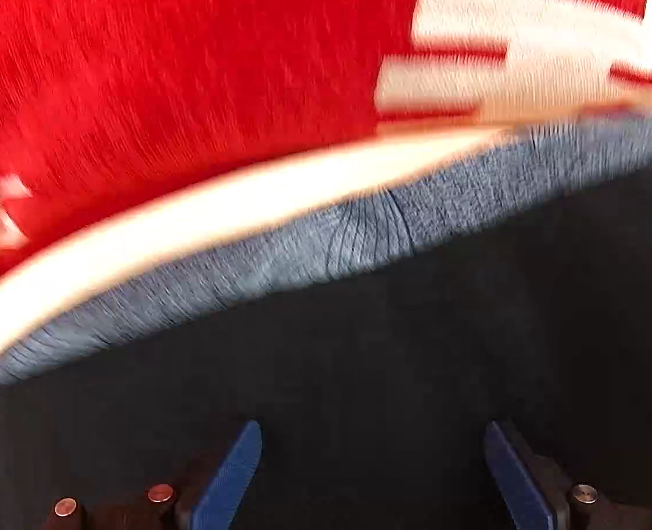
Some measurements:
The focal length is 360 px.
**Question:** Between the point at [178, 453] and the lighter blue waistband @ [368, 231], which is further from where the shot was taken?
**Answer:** the lighter blue waistband @ [368, 231]

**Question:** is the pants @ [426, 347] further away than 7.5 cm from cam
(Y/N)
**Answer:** Y

